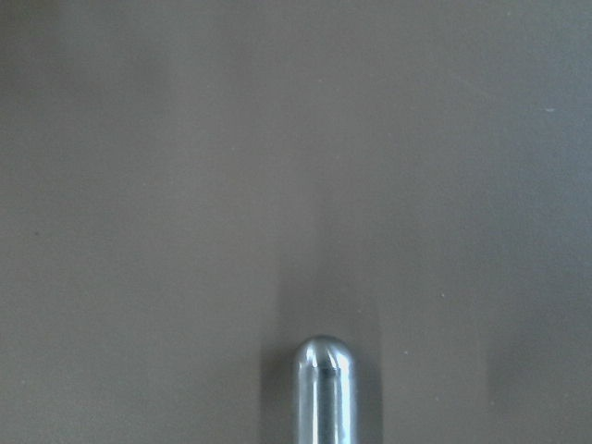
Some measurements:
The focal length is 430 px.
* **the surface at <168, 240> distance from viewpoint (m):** 0.176
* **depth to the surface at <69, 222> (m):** 0.177
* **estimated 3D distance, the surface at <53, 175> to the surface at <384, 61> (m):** 0.144
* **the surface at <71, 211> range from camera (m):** 0.178
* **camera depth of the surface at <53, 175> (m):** 0.178
